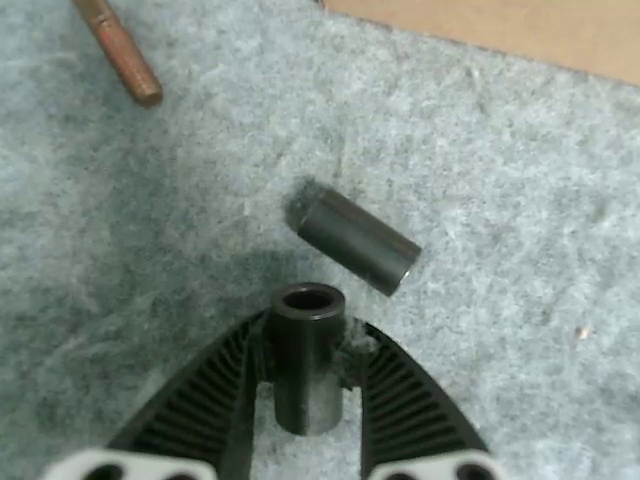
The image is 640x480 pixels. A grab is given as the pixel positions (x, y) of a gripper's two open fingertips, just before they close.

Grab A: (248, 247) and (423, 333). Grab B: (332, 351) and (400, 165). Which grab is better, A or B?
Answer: B

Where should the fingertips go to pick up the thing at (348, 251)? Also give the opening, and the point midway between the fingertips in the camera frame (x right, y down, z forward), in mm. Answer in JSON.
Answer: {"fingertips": [[319, 300], [392, 193]], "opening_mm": 41, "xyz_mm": [8, 1, 135]}

